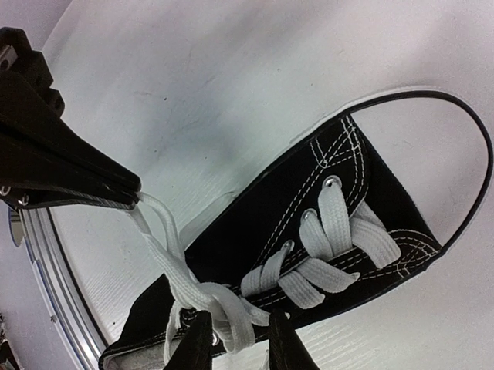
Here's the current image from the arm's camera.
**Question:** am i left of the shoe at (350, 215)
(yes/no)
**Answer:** Yes.

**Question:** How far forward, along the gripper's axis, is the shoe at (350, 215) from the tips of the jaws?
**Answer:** Still 1.9 centimetres.

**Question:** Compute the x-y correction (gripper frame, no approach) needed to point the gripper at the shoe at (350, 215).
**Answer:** Go 4.0 centimetres to the right and 3.5 centimetres up.

